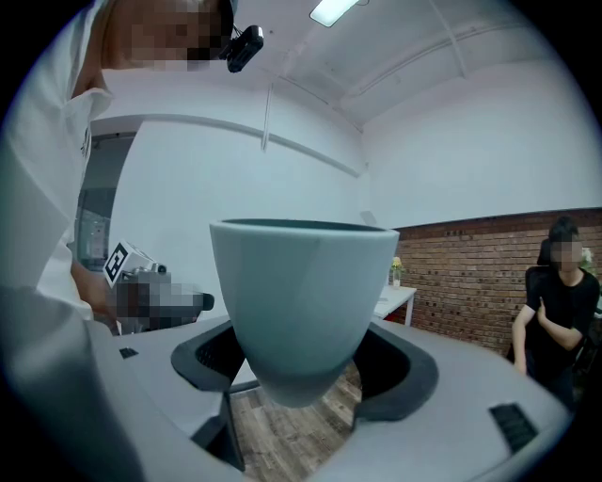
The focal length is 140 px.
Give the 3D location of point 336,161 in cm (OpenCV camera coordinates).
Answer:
(38.0, -88.1, 139.2)

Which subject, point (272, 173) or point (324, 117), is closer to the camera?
point (272, 173)

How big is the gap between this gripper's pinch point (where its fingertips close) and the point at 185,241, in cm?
92.3

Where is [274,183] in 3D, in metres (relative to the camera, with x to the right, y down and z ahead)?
(-0.211, -0.467, 1.052)

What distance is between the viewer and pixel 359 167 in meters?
1.626

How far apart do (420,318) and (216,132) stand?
2.629 meters

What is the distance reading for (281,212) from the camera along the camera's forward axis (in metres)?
1.086

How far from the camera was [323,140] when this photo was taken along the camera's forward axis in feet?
4.280

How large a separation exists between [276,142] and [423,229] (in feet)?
5.677

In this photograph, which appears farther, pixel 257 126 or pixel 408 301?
pixel 408 301

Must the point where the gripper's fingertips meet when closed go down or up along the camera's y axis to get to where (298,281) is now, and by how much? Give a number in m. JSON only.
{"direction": "up", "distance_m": 0.039}

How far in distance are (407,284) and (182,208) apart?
2.209 meters

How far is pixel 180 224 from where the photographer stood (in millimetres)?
701

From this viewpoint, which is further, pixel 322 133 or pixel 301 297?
pixel 322 133

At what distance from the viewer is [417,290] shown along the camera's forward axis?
1296 millimetres

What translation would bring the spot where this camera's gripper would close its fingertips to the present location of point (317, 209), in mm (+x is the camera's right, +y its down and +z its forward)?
(158, -361, 1180)

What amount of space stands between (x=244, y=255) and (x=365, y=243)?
4.6 cm

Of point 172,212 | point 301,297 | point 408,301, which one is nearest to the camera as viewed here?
point 301,297

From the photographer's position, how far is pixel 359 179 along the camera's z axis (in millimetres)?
1645

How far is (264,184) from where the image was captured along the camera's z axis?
1012 mm

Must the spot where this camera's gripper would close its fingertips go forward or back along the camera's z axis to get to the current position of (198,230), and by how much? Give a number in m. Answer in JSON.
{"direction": "forward", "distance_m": 0.658}

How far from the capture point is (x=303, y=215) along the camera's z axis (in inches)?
47.13

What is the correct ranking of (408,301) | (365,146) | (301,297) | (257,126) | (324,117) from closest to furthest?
(301,297) < (257,126) < (408,301) < (324,117) < (365,146)

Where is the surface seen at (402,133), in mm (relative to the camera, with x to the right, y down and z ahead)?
(1235, -1341, 1258)

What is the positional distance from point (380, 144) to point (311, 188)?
1293 mm

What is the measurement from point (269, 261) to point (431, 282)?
184.4cm

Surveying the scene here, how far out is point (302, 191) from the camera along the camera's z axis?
47.17 inches
